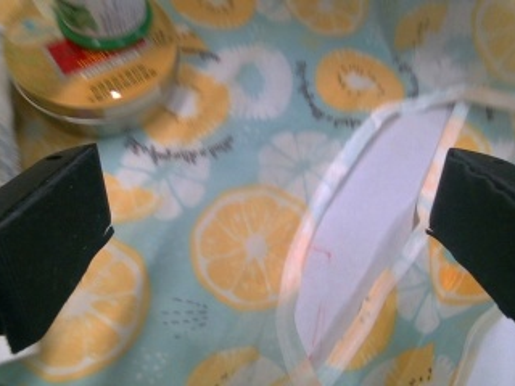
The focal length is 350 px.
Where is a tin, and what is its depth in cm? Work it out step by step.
Pixel: (98, 79)
Edge pixels: (10, 73), (176, 68)
Size in pixels = √((176 - 10)² + (73 - 68)²) = 166 px
Real size ≈ 6.4 cm
Distance from the camera = focal length · real size / size in pixels = 350 · 6.4 / 166 = 13.5 cm
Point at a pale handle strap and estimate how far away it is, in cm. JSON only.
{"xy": [354, 266], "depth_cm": 14.8}
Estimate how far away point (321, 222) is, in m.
0.153
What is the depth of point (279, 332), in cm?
13.4
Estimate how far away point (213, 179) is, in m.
0.154
